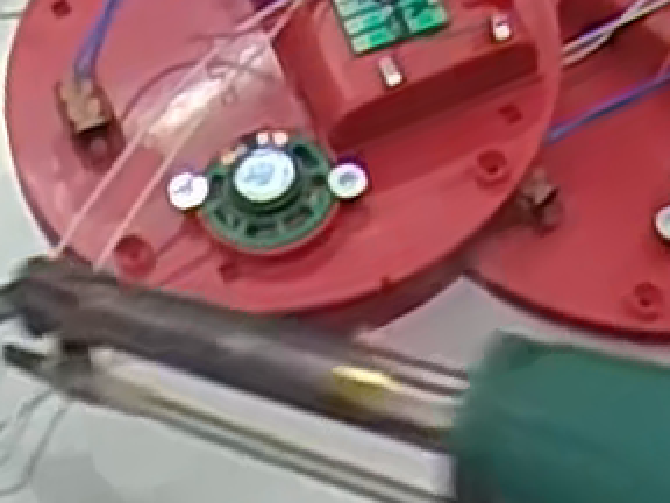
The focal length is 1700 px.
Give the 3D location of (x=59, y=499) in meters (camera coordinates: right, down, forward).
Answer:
(-0.068, 0.061, 0.413)

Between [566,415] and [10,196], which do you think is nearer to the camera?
[566,415]

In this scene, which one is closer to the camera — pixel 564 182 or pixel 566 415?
pixel 566 415

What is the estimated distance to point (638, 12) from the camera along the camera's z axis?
0.39 metres

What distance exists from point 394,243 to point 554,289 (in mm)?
40

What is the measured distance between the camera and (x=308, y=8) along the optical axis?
1.222 ft

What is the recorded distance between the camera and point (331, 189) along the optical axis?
0.36 m

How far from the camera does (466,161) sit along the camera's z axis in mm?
364

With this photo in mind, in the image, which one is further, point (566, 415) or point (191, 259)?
point (191, 259)

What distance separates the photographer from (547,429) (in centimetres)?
23.0

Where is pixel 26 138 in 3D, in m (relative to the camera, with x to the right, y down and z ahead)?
(-0.071, -0.026, 0.386)

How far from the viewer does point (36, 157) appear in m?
0.38

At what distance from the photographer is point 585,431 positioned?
22.8cm

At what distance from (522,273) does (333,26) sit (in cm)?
6.8

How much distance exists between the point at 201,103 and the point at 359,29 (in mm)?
38

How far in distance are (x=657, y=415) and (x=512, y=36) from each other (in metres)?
0.15

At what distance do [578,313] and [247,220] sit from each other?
0.245 feet

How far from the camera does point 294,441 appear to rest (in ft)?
0.90

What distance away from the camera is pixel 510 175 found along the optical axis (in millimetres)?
364

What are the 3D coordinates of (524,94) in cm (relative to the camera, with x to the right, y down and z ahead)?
(4.1, -3.4, 37.3)
